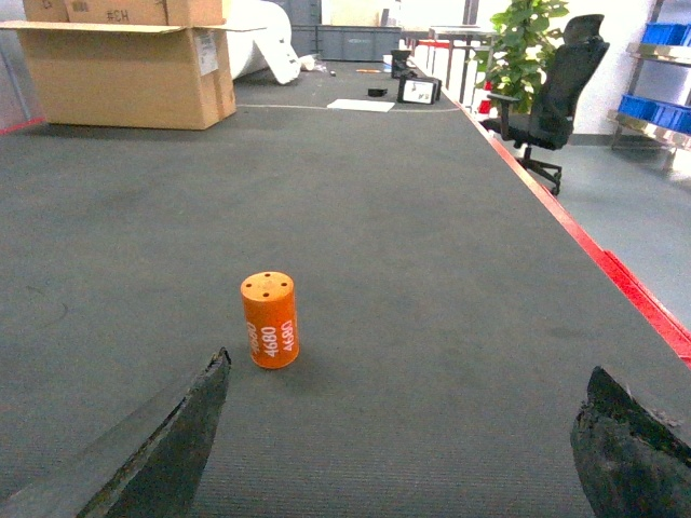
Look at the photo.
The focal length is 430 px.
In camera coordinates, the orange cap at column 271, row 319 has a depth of 37.2 centimeters.
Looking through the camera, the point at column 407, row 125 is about 126.4 centimeters away.
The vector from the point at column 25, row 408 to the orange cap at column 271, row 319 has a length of 21.6 centimeters.
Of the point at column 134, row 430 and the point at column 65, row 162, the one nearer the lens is the point at column 134, row 430.
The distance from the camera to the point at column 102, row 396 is 37.2 centimeters.
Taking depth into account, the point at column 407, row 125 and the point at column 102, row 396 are 110.3 centimeters apart.
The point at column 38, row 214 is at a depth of 69.3 centimeters.
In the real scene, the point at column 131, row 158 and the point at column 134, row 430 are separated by 102.3 centimeters, point to point.
